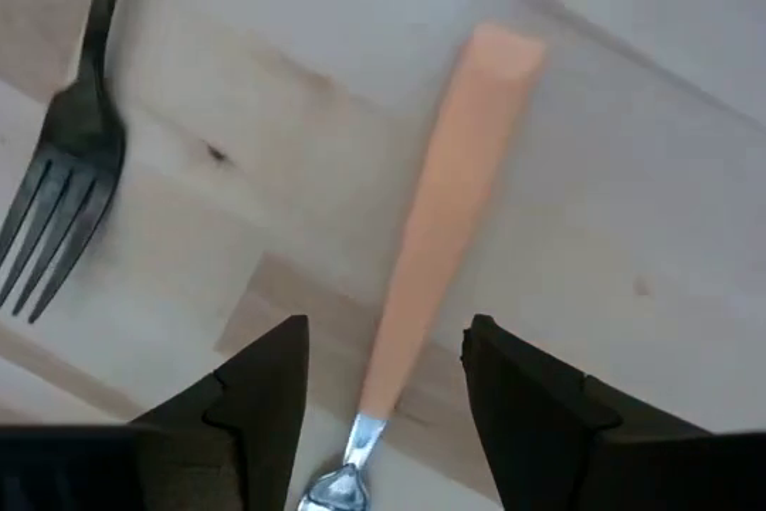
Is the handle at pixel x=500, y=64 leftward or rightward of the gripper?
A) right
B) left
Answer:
A
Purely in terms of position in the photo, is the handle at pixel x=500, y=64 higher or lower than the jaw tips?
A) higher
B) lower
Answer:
A
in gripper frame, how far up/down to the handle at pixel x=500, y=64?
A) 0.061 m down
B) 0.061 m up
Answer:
B
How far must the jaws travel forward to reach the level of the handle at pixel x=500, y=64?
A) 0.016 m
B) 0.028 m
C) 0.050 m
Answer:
B
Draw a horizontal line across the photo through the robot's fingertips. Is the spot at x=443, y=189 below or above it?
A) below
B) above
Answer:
B
